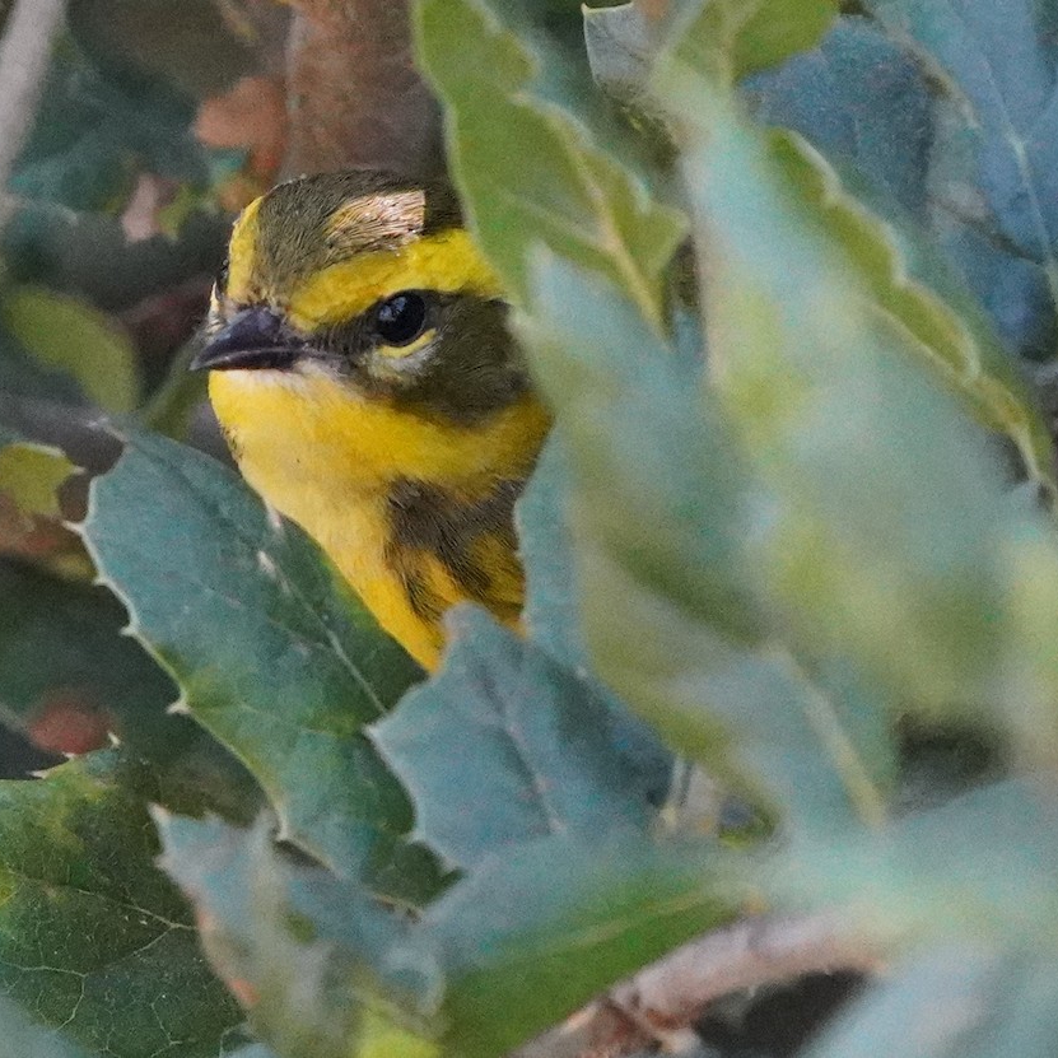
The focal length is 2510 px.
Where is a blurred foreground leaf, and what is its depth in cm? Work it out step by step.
Pixel: (680, 564)
Endpoints: (539, 266), (804, 812)
Size in the image = √((804 - 539)² + (812 - 266)²) = 607 px
True size ≈ 4.7 cm
Distance from the camera = focal length × true size / size in the image = 2510 × 4.7 / 607 = 19.4 cm
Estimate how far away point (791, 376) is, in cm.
18.4
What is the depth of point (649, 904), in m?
0.211
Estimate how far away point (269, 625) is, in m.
0.259
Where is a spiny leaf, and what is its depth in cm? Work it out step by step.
Pixel: (844, 424)
Endpoints: (693, 84), (949, 699)
Size in the image = √((949 - 693)² + (699 - 84)²) = 666 px
True size ≈ 4.9 cm
Distance from the camera = focal length × true size / size in the image = 2510 × 4.9 / 666 = 18.5 cm
